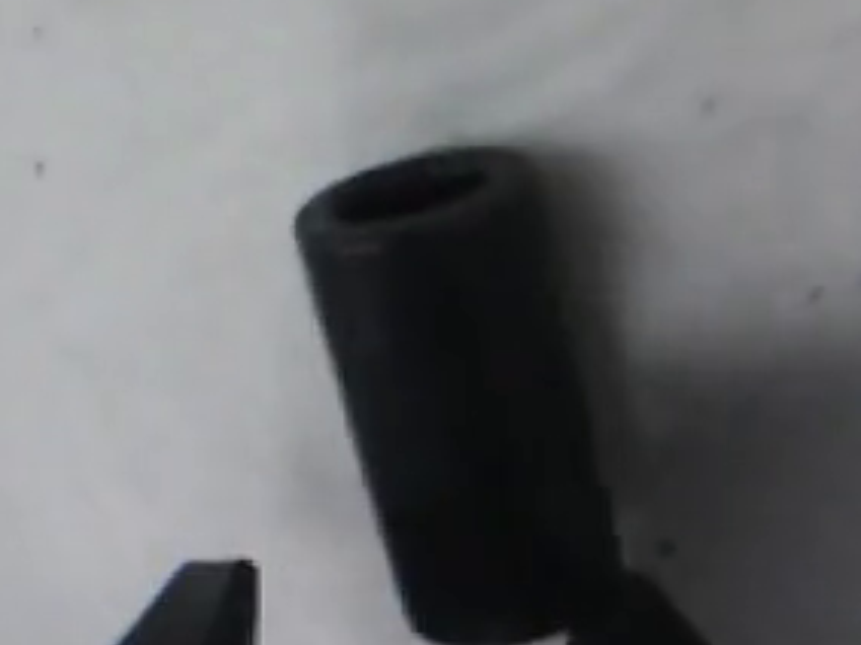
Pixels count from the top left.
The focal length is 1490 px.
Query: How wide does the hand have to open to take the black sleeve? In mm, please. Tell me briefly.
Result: roughly 18 mm
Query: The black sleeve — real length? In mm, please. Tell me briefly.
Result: around 37 mm
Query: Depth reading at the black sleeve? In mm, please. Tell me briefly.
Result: 106 mm from the camera.
